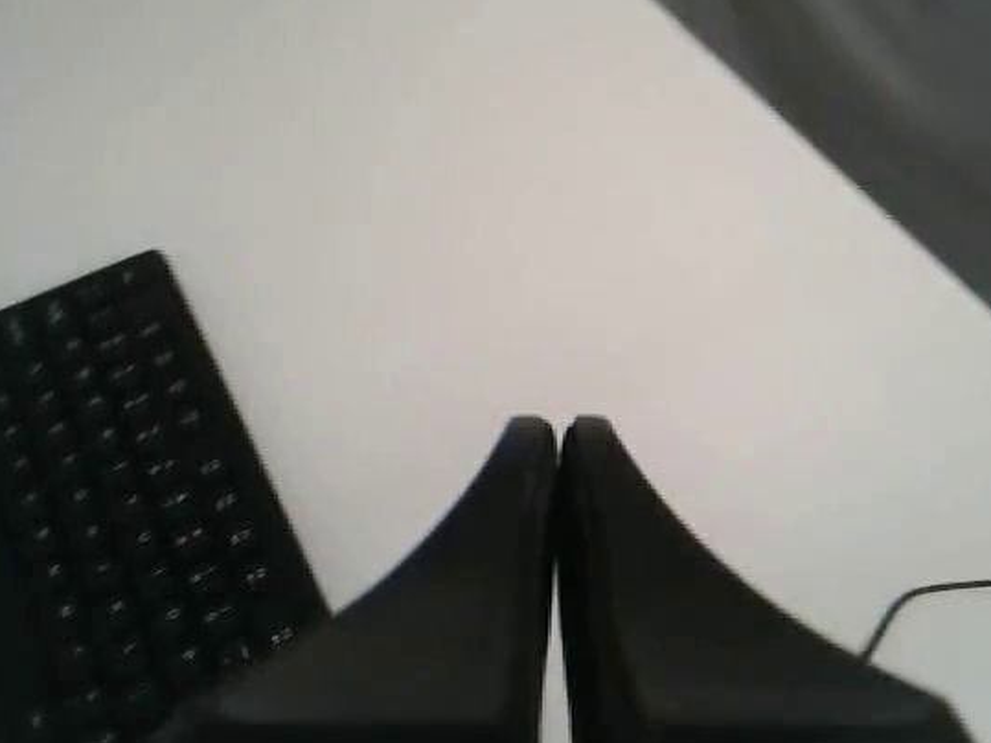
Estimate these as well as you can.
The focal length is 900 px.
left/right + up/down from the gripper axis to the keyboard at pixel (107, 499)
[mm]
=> 197 mm left; 165 mm down
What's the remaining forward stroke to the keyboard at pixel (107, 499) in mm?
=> approx. 252 mm
